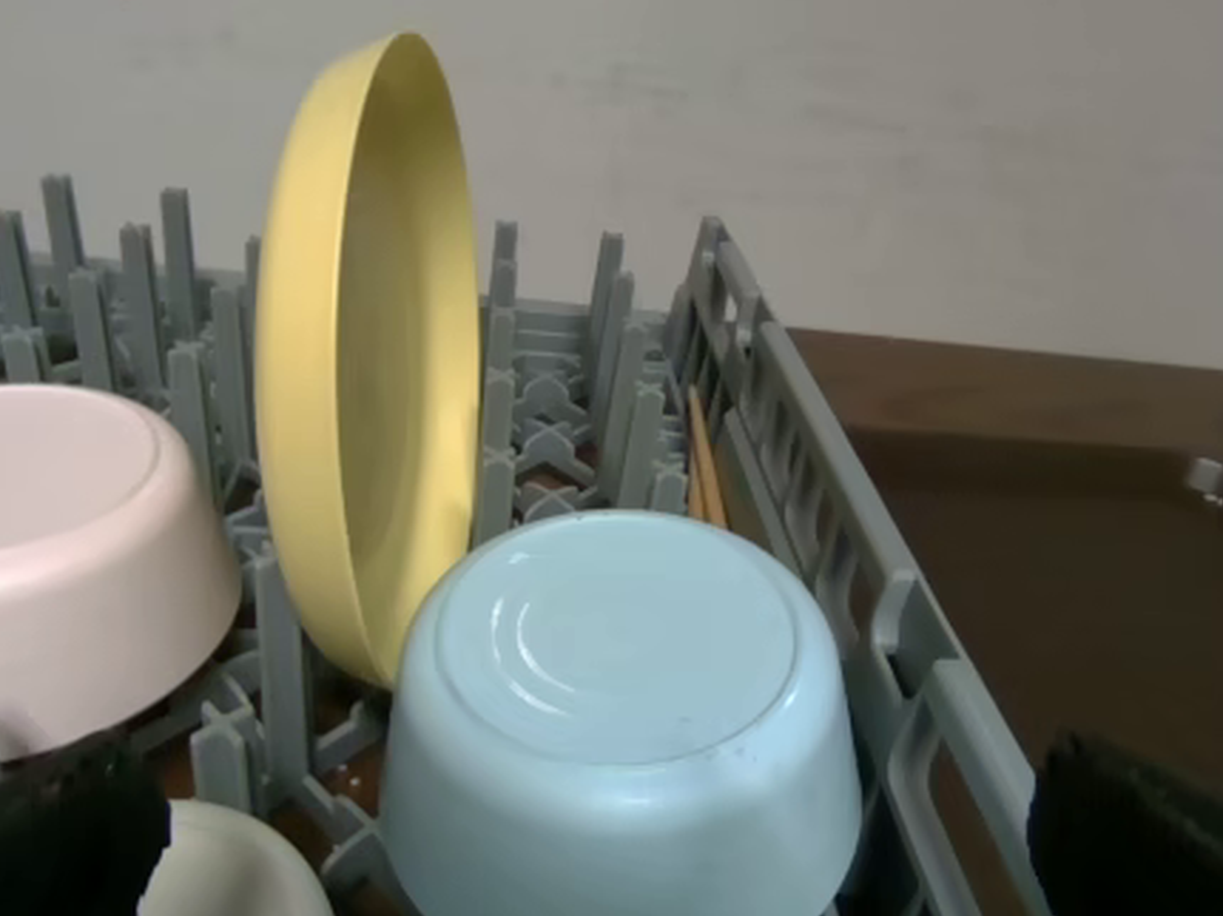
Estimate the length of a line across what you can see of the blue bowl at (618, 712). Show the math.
Real size ≈ 9.9 cm
Edges: (388, 738), (851, 738)
Size in the image = 851 - 388 = 463 px
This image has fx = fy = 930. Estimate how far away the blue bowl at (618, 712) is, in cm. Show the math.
Distance = focal length · real size / size in the image = 930 · 9.9 / 463 = 19.9 cm
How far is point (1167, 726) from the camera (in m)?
0.34
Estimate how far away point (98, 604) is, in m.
0.22
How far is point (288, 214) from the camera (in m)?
0.18
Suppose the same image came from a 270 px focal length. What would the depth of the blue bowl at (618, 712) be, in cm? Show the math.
Distance = focal length · real size / size in the image = 270 · 9.9 / 463 = 5.8 cm
